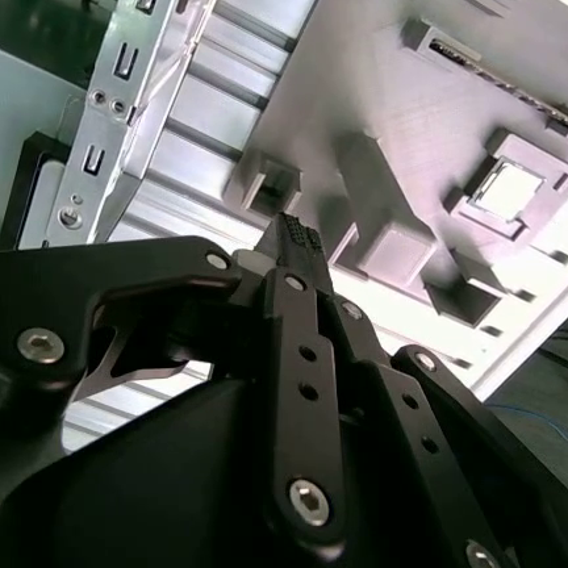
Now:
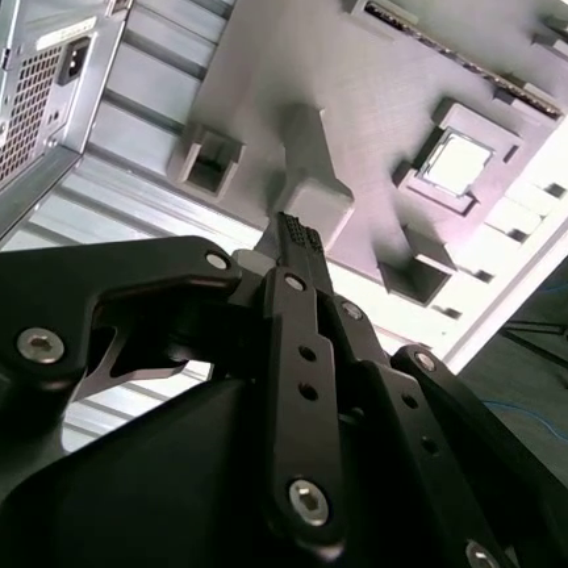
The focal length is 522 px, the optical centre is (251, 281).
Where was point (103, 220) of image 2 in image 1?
hidden
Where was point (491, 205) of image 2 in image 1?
[538, 230]
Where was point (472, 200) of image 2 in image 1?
[521, 225]
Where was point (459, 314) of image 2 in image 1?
[500, 332]
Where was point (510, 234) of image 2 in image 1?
[554, 256]
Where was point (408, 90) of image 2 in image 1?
[463, 120]
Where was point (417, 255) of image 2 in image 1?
[469, 279]
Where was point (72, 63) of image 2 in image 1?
hidden
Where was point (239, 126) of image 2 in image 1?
[297, 154]
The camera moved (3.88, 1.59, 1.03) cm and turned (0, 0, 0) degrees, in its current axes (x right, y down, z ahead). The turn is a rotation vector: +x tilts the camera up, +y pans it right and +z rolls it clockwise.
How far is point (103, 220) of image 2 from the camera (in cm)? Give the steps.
Same point in image 1: hidden, so can't triangulate
Depth by eye: about 39.1 cm
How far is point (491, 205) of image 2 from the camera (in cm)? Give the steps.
Same point in image 1: (538, 230)
Lens distortion: small
Without the rotation = (538, 230) rotated by (0, 0, 0) degrees = (538, 230)
Disparity in x = 538 - 491 = 47 px
Pixels from centre = 538 - 251 = 287 px
Depth = (focal length * move right - pixels from centre * move ahead) / disparity = (522 * 3.88 - 287 * 1.03) / 47 = (2025.36 - 295.61) / 47 = 1729.75 / 47 = 36.8 cm
